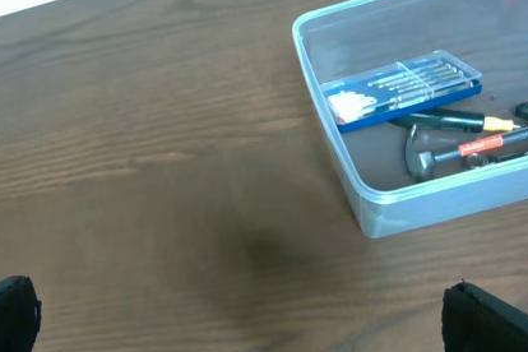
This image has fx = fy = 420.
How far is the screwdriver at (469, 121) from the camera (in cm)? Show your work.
Actual span: about 9.3 cm
Opposite edges: (402, 117), (514, 124)
Span in the image = sqrt((514 - 402)^2 + (124 - 117)^2) = 112 px
Depth = focal length * actual span / span in the image = 420 * 9.3 / 112 = 34.9 cm
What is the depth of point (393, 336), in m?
0.297
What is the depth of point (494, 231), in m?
0.321
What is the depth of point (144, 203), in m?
0.399
